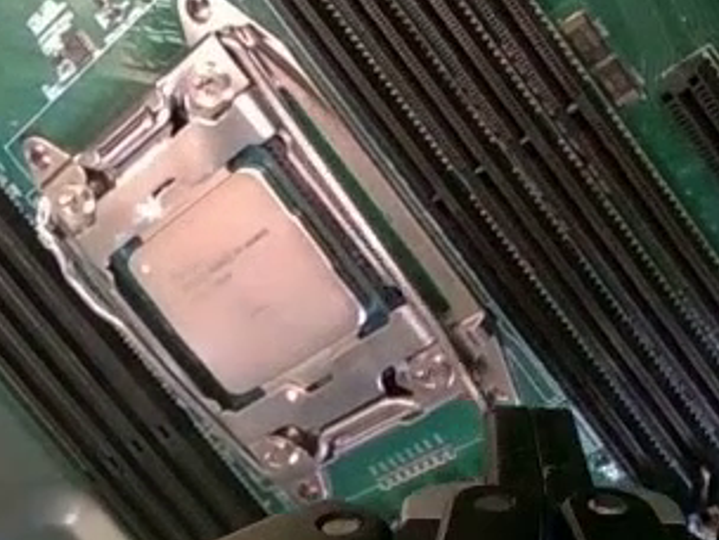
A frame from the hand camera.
In camera coordinates, pixel (251, 425) has a depth of 20.9 cm.
The distance from the camera to pixel (100, 103) exceeds that to pixel (566, 474) by 6.6 cm.
Subtracting the depth of pixel (568, 171) from that of pixel (374, 470) gives 5.5 cm.
The depth of pixel (370, 342) is 18.4 cm.
Looking through the camera, pixel (247, 221) is about 18.2 cm away.
